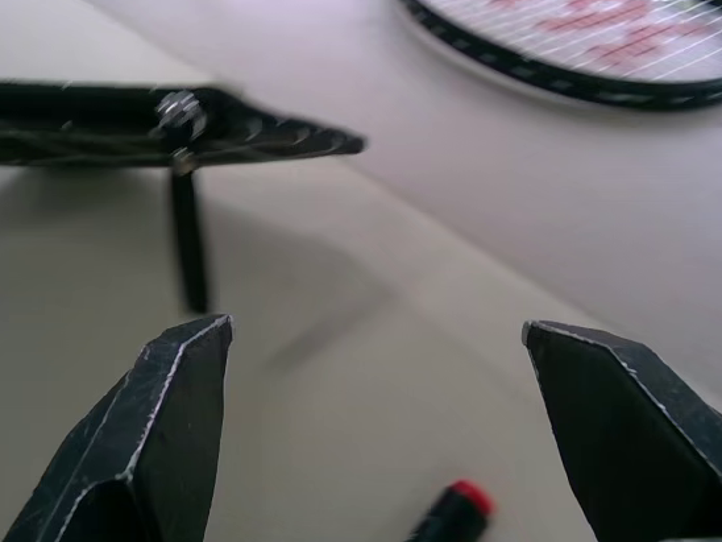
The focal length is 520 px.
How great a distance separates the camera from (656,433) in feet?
0.215

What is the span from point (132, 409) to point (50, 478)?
0.037ft

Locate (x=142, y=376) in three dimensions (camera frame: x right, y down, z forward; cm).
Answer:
(-3.0, 1.4, 6.9)

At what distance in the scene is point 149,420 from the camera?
0.062 m

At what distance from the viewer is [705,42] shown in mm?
399

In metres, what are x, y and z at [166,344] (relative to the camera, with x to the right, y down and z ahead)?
(-0.029, 0.011, 0.076)

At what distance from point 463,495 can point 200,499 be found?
10.4 centimetres

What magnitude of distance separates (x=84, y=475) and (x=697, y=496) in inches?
2.74

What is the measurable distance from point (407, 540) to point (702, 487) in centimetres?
11.5

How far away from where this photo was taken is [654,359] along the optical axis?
0.074 m

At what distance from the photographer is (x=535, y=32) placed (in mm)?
382

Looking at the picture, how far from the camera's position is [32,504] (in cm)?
5.5

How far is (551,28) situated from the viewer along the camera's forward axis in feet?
1.274

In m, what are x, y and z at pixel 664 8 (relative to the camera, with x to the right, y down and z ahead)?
(0.246, -0.212, 0.428)

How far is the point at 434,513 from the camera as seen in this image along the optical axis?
0.513 ft

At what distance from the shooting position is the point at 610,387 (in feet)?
0.246
